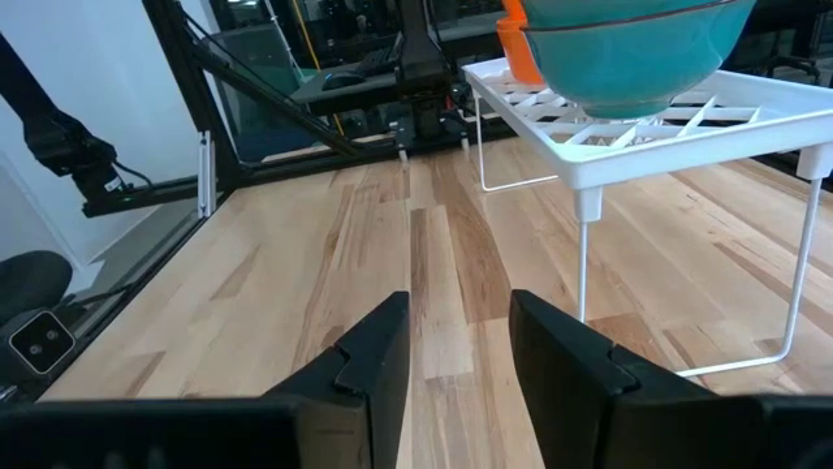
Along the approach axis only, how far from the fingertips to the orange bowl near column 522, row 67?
31.0 centimetres.
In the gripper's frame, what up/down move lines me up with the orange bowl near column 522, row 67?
6.5 centimetres up.
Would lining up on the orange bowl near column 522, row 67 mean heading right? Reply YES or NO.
YES.
